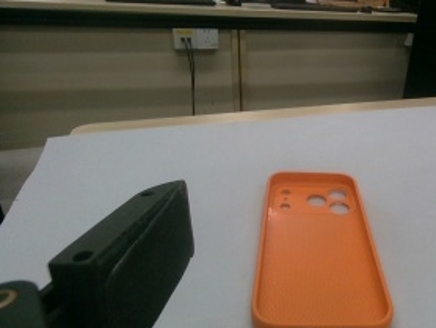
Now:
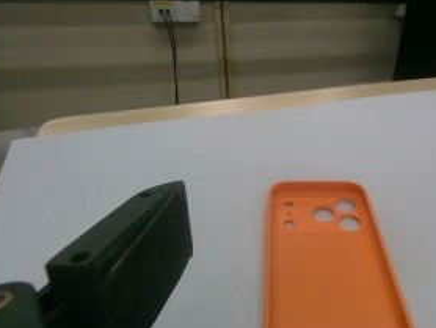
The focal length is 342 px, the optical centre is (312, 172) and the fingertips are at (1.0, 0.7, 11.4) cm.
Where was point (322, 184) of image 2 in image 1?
[316, 175]
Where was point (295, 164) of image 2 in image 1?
[295, 161]
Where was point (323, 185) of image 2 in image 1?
[318, 177]
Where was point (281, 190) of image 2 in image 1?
[279, 180]
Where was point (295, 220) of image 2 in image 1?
[290, 204]
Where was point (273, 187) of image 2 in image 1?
[272, 176]
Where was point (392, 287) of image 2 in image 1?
[372, 259]
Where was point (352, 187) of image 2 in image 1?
[344, 179]
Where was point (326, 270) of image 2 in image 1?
[314, 244]
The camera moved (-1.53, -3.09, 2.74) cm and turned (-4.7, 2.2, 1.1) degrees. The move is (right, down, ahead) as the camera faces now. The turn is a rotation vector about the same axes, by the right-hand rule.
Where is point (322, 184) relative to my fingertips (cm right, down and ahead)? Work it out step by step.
Match in image 1: (316, 175)
Lens distortion: small
With the camera's turn undone = (316, 175) rotated by (4.7, -2.2, -1.1) degrees = (303, 147)
Disparity in y = 147 - 184 = -37 px
Pixels from centre = 147 - 172 = -25 px
Depth = (focal length * move down - pixels from centre * move ahead) / disparity = (342 * (-3.09) - (-25) * 2.74) / (-37) = (-1056.78 - (-68.5)) / (-37) = -988.28 / (-37) = 26.7 cm
Right of the camera = (x - centre x) * depth / focal length = (322 - 312) * 26.7 / 342 = 0.8 cm
Down from the camera = (y - centre y) * depth / focal length = (184 - 172) * 26.7 / 342 = 0.9 cm
From the fingertips = (right, down, depth) - fingertips = (0.8, 0.9, 26.7) - (1.0, 0.7, 11.4) = (-0.2, 0.2, 15.3) cm
Between the fingers? no
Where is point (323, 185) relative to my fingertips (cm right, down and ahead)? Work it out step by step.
Match in image 1: (318, 177)
Lens distortion: small
With the camera's turn undone = (318, 177) rotated by (4.7, -2.2, -1.1) degrees = (305, 149)
Disparity in y = 149 - 185 = -36 px
Pixels from centre = 149 - 172 = -23 px
Depth = (focal length * move down - pixels from centre * move ahead) / disparity = (342 * (-3.09) - (-23) * 2.74) / (-36) = (-1056.78 - (-63.02)) / (-36) = -993.76 / (-36) = 27.6 cm
Right of the camera = (x - centre x) * depth / focal length = (323 - 312) * 27.6 / 342 = 0.9 cm
Down from the camera = (y - centre y) * depth / focal length = (185 - 172) * 27.6 / 342 = 1.0 cm
From the fingertips = (right, down, depth) - fingertips = (0.9, 1.0, 27.6) - (1.0, 0.7, 11.4) = (-0.1, 0.3, 16.2) cm
Between the fingers? no
